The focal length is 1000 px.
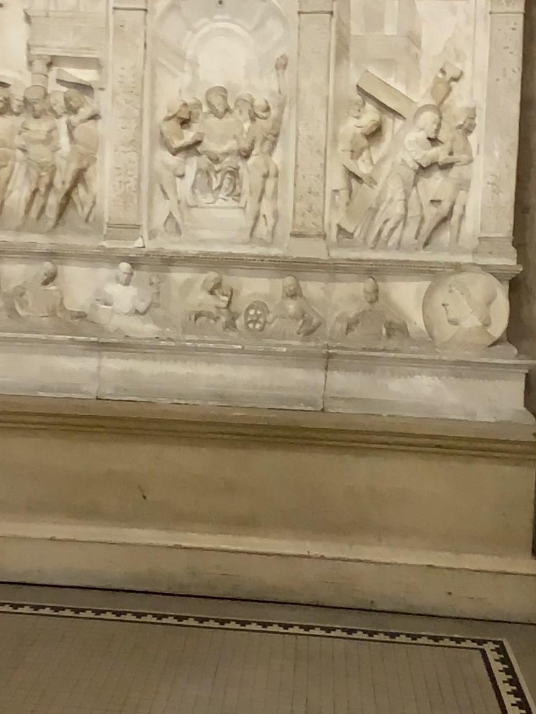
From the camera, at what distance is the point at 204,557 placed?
414 centimetres

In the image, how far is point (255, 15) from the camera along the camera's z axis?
158 inches

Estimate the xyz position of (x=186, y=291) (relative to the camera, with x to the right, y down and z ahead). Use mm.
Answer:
(-344, -274, 4157)

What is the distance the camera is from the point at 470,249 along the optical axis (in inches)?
160

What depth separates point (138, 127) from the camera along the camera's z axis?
410cm

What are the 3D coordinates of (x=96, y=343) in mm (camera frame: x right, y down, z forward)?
(-718, -59, 4179)

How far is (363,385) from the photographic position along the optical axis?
161 inches

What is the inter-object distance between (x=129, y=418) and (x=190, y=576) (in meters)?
0.68

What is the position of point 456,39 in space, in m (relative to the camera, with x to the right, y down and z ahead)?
(0.77, -1.29, 3.98)

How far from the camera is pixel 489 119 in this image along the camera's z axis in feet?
13.2

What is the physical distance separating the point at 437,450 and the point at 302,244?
3.27 ft

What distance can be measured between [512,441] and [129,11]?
7.72 ft

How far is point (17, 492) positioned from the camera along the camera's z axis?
4198mm

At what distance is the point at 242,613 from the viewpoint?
13.1 feet

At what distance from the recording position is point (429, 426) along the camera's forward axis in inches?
160
